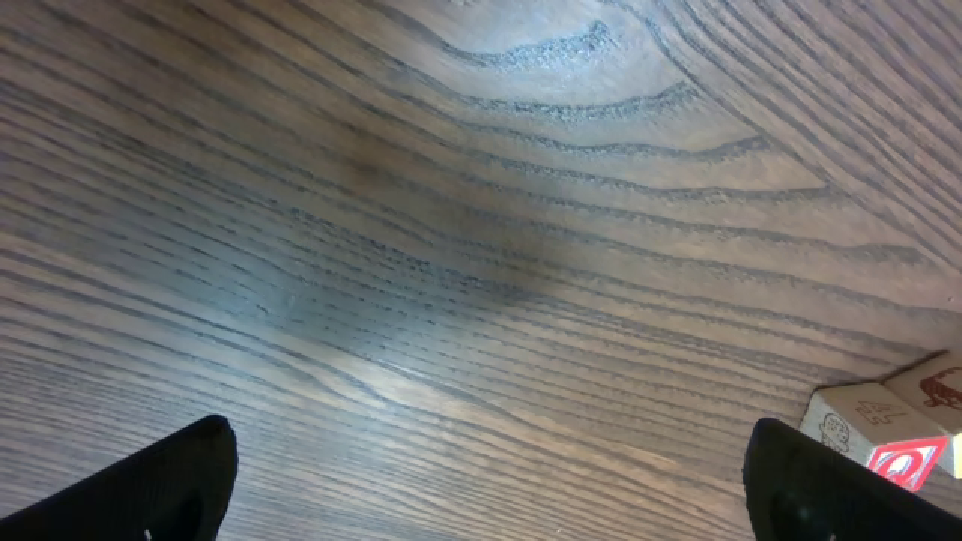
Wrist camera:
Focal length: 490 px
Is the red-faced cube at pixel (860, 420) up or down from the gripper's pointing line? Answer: down
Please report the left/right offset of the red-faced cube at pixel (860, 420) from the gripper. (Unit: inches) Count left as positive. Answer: -5.7
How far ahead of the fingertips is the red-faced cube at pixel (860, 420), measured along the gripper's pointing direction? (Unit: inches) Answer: 2.7
